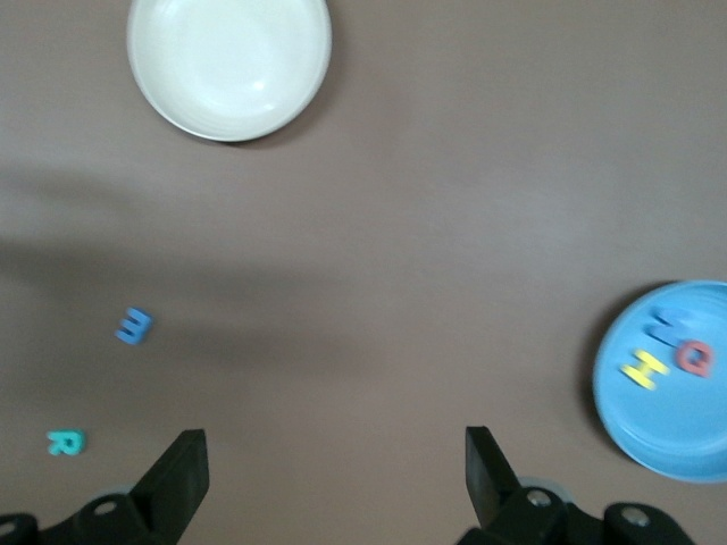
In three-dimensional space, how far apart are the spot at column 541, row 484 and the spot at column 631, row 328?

~187 millimetres

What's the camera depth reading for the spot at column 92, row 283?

Close to 472 millimetres.

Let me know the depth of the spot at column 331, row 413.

I'd say 467 millimetres.

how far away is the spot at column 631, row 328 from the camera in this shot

Around 440 millimetres.

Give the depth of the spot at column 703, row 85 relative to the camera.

Looks like 433 millimetres.

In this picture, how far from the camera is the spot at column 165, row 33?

442 millimetres, roughly.

